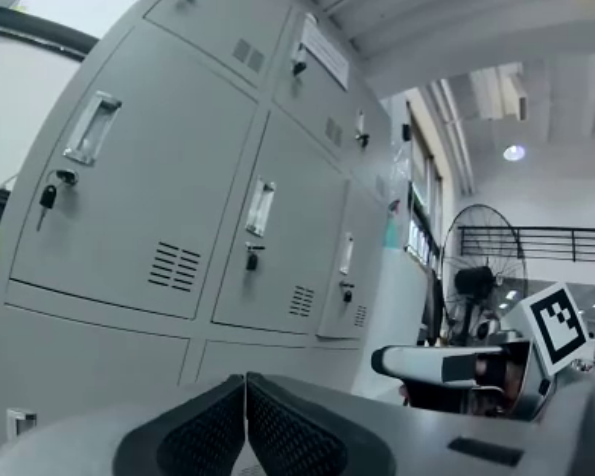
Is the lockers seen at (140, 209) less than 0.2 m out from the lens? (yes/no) no
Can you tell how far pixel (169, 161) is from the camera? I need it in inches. approximately 11.5 in
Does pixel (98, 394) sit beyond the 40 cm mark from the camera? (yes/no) no
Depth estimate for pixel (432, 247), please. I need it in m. approximately 4.760 m
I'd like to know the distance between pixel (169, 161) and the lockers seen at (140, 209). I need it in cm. approximately 8.3 cm
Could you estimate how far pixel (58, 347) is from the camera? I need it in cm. approximately 16.3 cm
